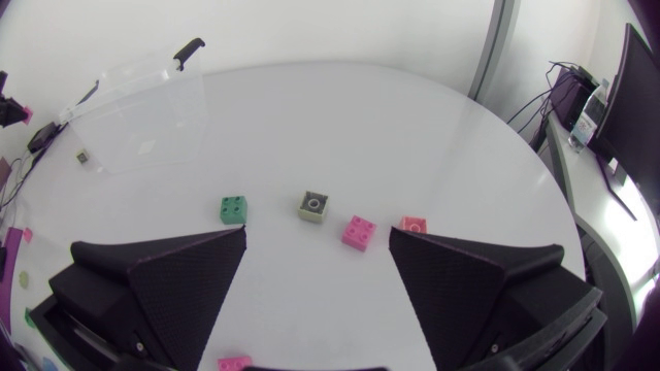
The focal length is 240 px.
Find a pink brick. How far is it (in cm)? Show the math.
Pixel: (358, 232)
Endpoints: (351, 247), (364, 220)
Size in pixels = sqrt((364 - 351)^2 + (247 - 220)^2) = 30 px
Physical size ≈ 3.5 cm
Depth = focal length * physical size / size in pixels = 240 * 3.5 / 30 = 28.0 cm
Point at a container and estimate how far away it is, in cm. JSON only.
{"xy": [138, 119], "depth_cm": 24.5}
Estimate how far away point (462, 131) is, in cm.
43.2
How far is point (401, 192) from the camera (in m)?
0.325
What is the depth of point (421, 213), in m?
0.300
